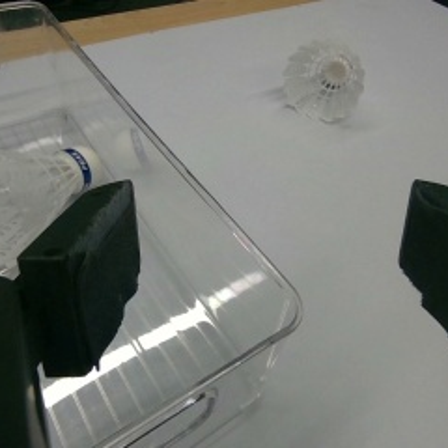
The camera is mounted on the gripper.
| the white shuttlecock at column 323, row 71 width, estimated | 6.2 cm |
